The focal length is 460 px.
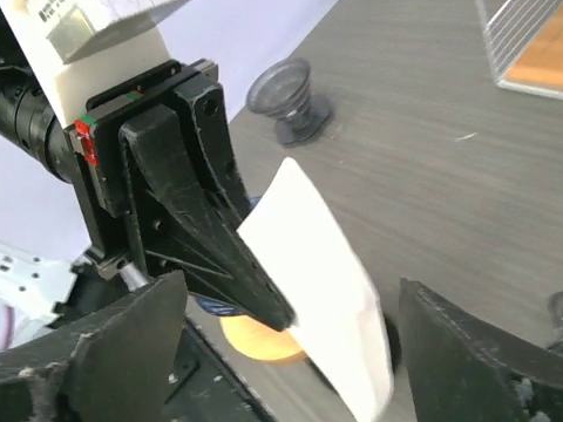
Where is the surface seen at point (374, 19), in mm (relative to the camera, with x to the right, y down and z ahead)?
(155, -316, 767)

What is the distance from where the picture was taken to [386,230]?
19.97 inches

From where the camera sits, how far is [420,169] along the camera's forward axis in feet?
1.75

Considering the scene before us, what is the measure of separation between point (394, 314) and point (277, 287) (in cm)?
25.7

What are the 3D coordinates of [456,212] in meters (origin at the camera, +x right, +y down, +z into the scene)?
(0.183, 0.002, 0.472)

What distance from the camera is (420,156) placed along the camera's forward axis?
544 mm

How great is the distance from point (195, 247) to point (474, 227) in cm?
32.4

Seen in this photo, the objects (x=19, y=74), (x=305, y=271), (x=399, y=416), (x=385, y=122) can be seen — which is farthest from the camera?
(x=385, y=122)

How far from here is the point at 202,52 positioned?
83.6 centimetres

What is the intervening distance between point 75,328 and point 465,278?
39.6 centimetres

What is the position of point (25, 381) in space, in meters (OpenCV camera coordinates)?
(-0.037, 0.024, 0.065)

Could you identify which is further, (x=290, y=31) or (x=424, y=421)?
(x=290, y=31)

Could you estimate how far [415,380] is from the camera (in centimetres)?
12.4

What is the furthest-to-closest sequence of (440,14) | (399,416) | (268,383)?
(440,14) > (268,383) > (399,416)

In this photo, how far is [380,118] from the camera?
619 millimetres

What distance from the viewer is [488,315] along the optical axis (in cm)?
39.4

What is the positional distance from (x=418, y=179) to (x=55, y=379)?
0.50 meters

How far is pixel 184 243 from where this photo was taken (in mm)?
231

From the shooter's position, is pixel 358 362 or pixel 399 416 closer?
pixel 358 362

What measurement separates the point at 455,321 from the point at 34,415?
84 mm

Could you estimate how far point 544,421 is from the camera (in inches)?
2.37

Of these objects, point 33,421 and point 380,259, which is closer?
point 33,421

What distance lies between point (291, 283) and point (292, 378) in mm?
286
